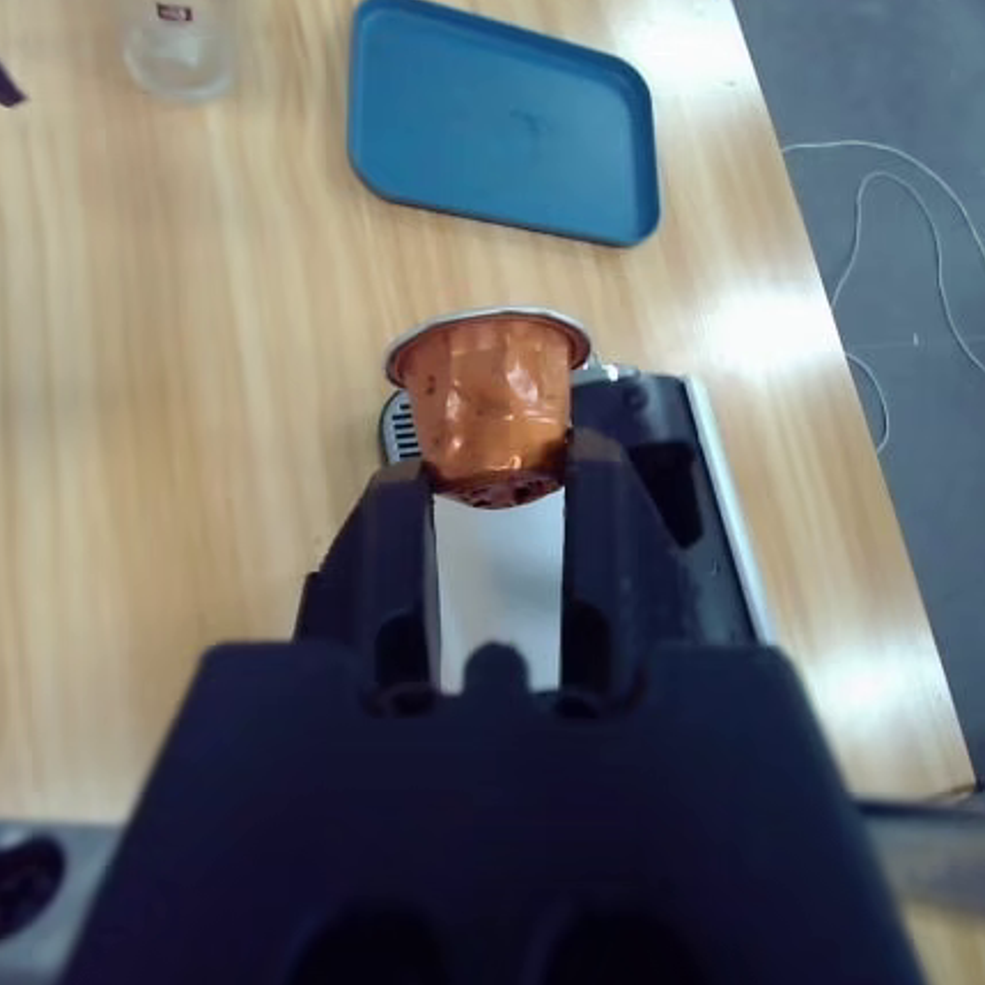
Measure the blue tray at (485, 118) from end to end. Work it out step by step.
Real size ≈ 23.4 cm
Opposite edges: (352, 89), (654, 149)
Size in the image = √((654 - 352)² + (149 - 89)²) = 308 px
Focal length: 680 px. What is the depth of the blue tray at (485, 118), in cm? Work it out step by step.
Depth = focal length · real size / size in the image = 680 · 23.4 / 308 = 51.7 cm
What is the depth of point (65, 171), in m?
0.394
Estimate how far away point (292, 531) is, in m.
0.391
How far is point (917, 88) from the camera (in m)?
1.971
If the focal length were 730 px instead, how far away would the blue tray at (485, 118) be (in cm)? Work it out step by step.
Depth = focal length · real size / size in the image = 730 · 23.4 / 308 = 55.5 cm
